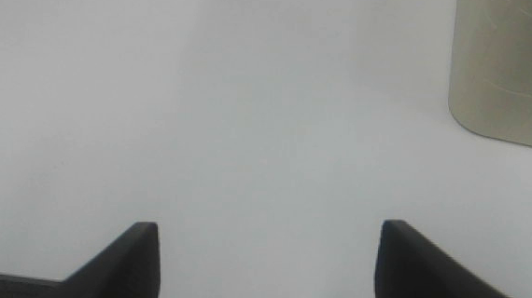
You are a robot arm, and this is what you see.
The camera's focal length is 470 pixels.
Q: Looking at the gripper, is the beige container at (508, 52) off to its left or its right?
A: right
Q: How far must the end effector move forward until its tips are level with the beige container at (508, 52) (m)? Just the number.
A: 0.200
